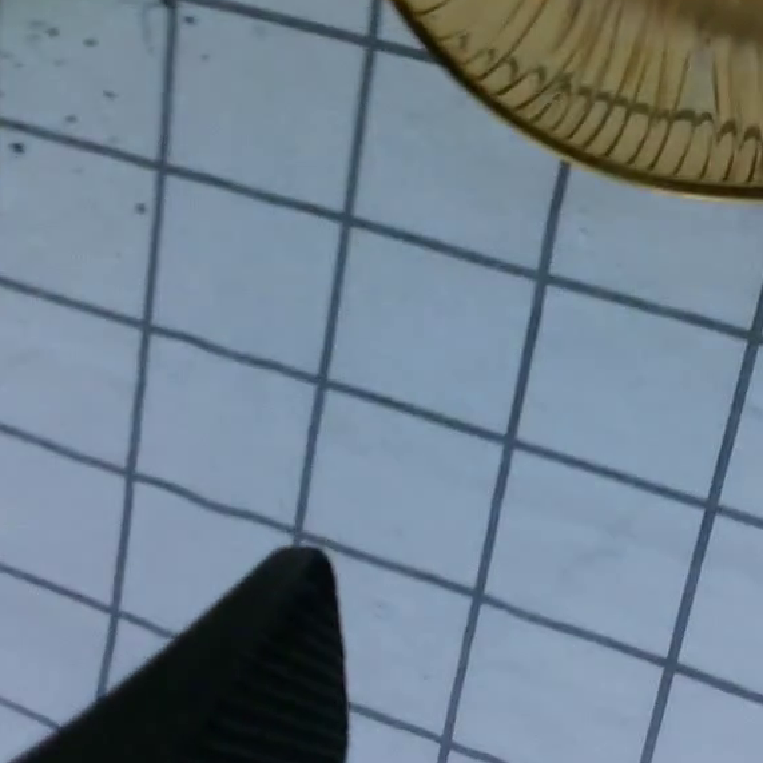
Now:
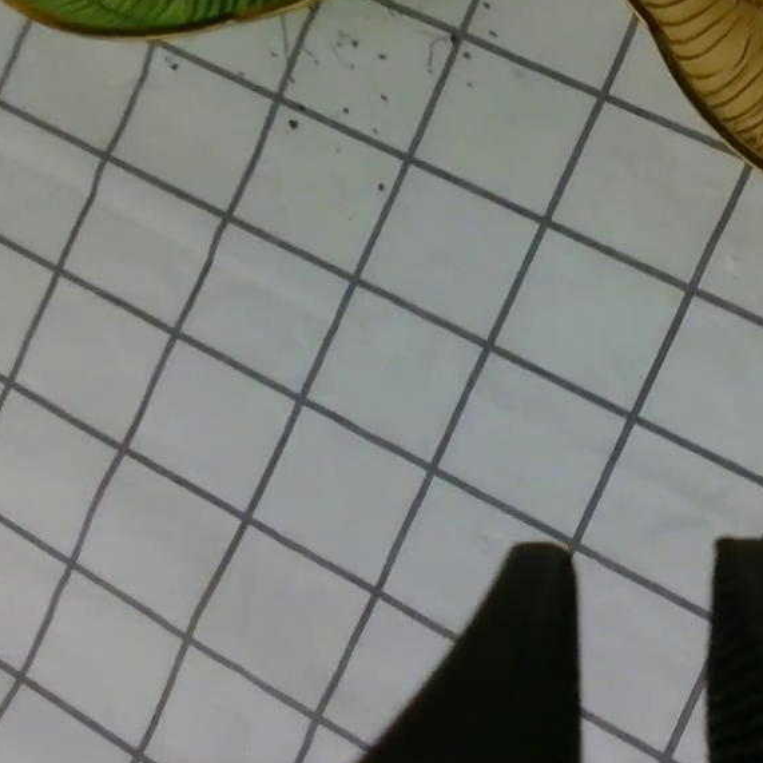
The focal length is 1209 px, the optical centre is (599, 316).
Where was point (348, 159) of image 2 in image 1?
[92, 180]
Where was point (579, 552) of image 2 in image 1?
[481, 601]
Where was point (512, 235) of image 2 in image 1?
[312, 243]
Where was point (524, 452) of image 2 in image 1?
[394, 500]
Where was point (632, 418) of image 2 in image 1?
[510, 443]
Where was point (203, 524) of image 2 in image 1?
[74, 625]
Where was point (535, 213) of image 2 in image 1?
[331, 210]
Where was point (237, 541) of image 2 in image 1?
[112, 640]
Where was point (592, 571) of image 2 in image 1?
[503, 622]
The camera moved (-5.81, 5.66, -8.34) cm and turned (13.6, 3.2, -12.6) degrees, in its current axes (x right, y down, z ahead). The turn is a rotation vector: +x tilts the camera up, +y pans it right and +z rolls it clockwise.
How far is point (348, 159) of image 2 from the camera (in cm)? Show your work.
In image 1: (92, 180)
Lens distortion: small
Without the rotation = (92, 180) rotated by (-13.6, -3.2, 12.6) degrees = (27, 349)
Shift in x = 27 - 348 = -321 px
Pixels from centre = 27 - 599 = -572 px
Depth = (focal length * move right - pixels from centre * move ahead) / shift = (1209 * (-5.81) - (-572) * (-8.34)) / (-321) = (-7024.29 - 4770.48) / (-321) = -11794.77 / (-321) = 36.7 cm
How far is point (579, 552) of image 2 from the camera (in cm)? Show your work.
In image 1: (481, 601)
Lens distortion: small
Without the rotation = (481, 601) rotated by (-13.6, -3.2, 12.6) degrees = (300, 885)
Shift in y = 885 - 552 = 333 px
Pixels from centre = 885 - 316 = 569 px
Depth = (focal length * move down - pixels from centre * move ahead) / shift = (1209 * 5.66 - 569 * (-8.34)) / 333 = (6842.94 - (-4745.46)) / 333 = 11588.4 / 333 = 34.8 cm
